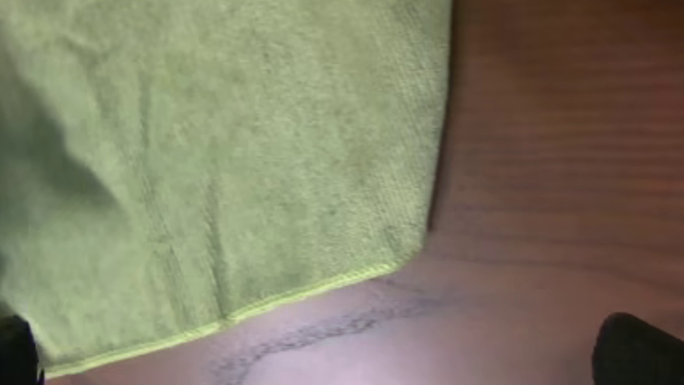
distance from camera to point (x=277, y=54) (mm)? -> 229 millimetres
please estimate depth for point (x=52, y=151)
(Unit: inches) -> 10.4 inches
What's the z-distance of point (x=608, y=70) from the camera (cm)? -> 20.0 centimetres
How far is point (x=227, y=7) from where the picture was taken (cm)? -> 23.1 centimetres
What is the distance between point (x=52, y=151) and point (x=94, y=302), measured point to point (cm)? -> 7.4 centimetres
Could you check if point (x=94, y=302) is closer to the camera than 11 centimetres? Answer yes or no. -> No
